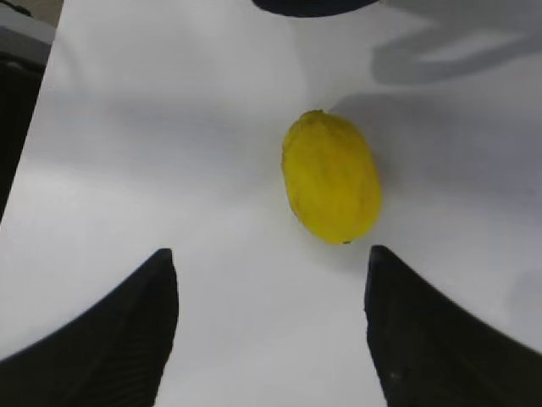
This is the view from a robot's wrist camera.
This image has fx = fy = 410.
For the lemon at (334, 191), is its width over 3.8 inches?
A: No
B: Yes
A: No

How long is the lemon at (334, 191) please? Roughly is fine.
3 inches

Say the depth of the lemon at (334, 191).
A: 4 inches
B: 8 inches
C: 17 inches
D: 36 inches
B: 8 inches

